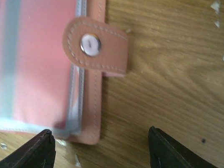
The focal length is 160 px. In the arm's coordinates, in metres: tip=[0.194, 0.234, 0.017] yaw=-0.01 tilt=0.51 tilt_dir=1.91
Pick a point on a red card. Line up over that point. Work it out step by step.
Red card: pixel (42, 44)
Spot straight below the gripper: (103, 134)
Offset right in the picture ≈ -0.037 m
Offset up in the picture ≈ 0.057 m
Picture right, in the arm's axes = (cos(yaw), sin(yaw)) = (cos(-0.01), sin(-0.01)) = (1.000, -0.010)
Picture up, in the arm's axes = (-sin(yaw), cos(yaw)) = (0.010, 1.000)
Move = offset right × picture right + offset up × picture up = -0.037 × (1.000, -0.010) + 0.057 × (0.010, 1.000) = (-0.036, 0.057) m
Target = tip + move = (0.194, 0.234) + (-0.036, 0.057) = (0.158, 0.291) m
Length of the move = √((-0.036)² + 0.057²) = 0.067 m
Lined up already (within 0.02 m)? 0.067 ≥ 0.02, so no
